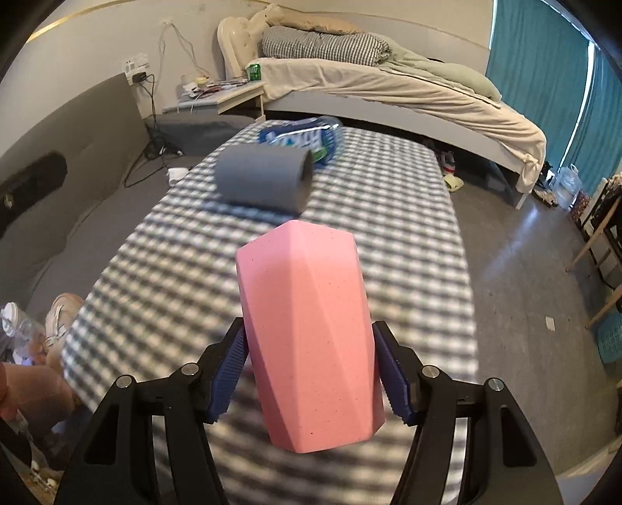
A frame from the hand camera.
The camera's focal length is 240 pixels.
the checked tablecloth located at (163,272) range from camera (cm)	21
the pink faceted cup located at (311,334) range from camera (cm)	9
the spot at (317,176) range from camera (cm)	31
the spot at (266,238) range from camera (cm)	11
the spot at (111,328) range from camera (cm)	16
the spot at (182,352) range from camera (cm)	16
